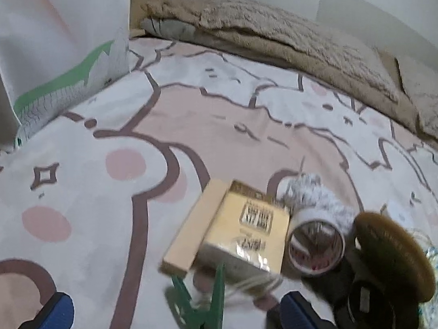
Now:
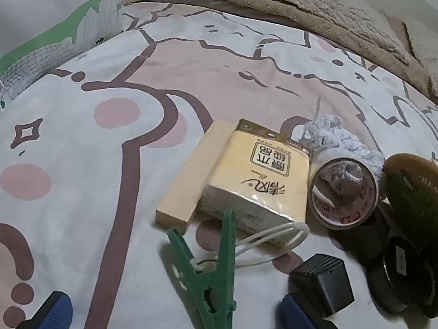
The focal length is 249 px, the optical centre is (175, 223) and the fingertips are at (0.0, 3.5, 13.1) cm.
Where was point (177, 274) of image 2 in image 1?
[179, 311]
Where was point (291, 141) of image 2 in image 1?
[275, 200]
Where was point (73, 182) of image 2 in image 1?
[89, 229]
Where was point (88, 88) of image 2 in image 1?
[99, 135]
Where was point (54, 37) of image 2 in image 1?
[69, 80]
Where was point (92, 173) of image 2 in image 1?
[106, 222]
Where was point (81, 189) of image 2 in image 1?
[97, 236]
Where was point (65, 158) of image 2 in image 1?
[81, 206]
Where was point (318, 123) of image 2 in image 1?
[300, 181]
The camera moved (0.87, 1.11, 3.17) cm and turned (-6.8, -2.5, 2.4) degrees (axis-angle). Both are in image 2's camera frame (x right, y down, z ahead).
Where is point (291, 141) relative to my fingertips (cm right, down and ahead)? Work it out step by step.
In image 1: (275, 200)
Lens distortion: too large to triangulate
Estimated depth ≈ 14.3 cm
Right of the camera ≈ 7.6 cm
Down from the camera ≈ -5.3 cm
Offset = (right, down, depth) - fingertips = (7.6, -5.3, 14.3) - (0.0, 3.5, 13.1) = (7.6, -8.8, 1.2) cm
Is that point where the fingertips would close? no
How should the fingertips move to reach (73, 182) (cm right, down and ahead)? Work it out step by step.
In image 1: (89, 229)
Lens distortion: too large to triangulate
Estimated depth ≈ 13.9 cm
Right of the camera ≈ -6.1 cm
Down from the camera ≈ -2.5 cm
Offset = (right, down, depth) - fingertips = (-6.1, -2.5, 13.9) - (0.0, 3.5, 13.1) = (-6.1, -6.0, 0.8) cm
Is that point where the fingertips would close? no
